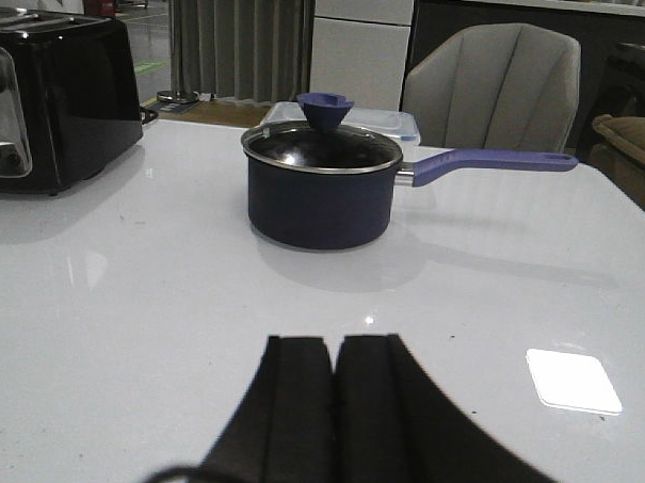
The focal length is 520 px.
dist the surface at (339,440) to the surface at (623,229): 685 millimetres
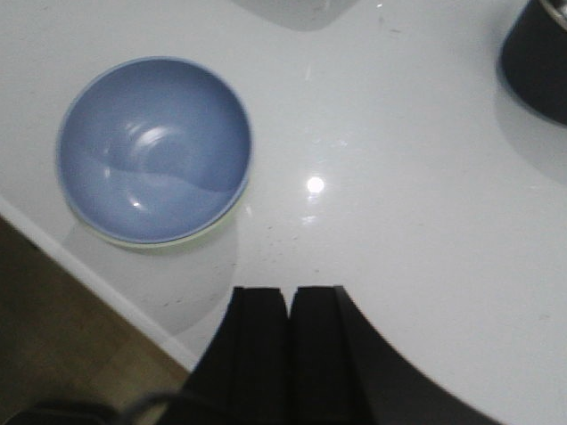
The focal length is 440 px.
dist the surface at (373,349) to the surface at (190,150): 303 millimetres
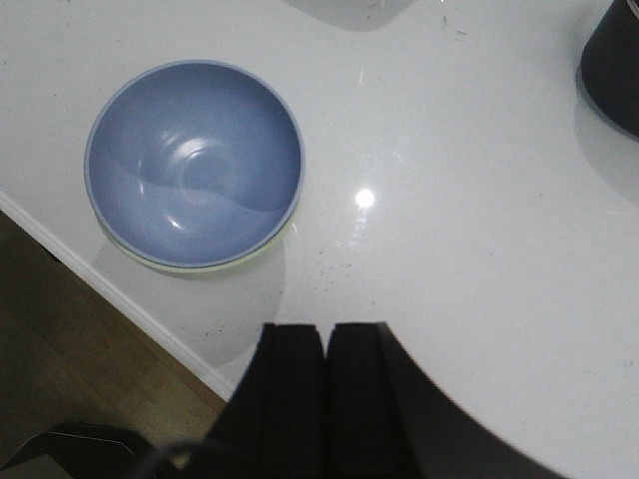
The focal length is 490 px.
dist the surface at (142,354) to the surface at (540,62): 914 millimetres
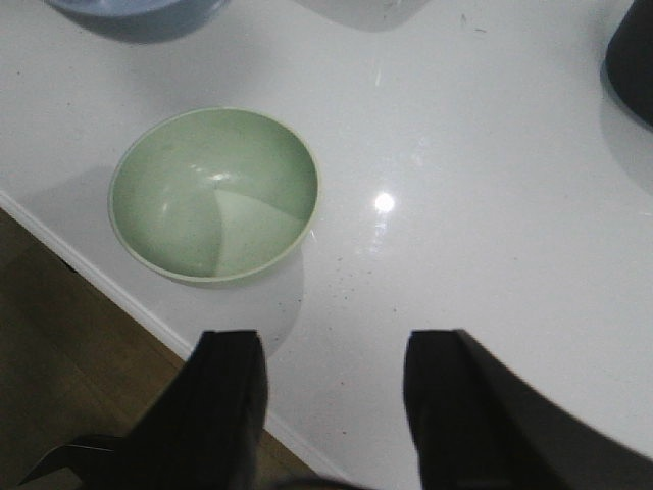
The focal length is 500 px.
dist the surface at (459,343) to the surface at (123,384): 1059 millimetres
